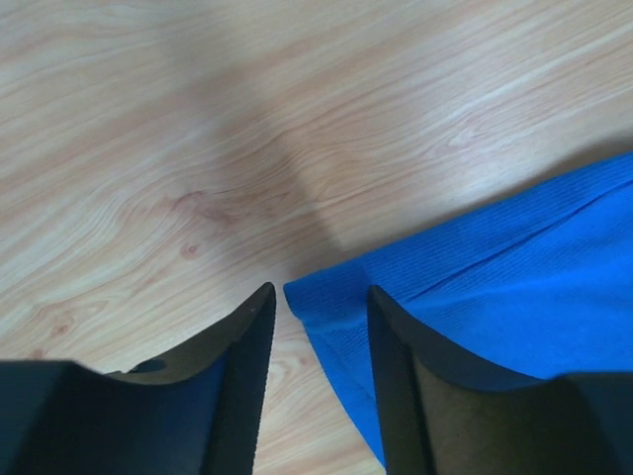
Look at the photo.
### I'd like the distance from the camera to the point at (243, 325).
10.0 cm

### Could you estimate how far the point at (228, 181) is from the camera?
14.8 cm

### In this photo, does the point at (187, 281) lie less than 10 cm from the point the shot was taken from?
no

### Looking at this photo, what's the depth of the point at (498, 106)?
13.8 cm

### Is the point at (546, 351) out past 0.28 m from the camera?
no

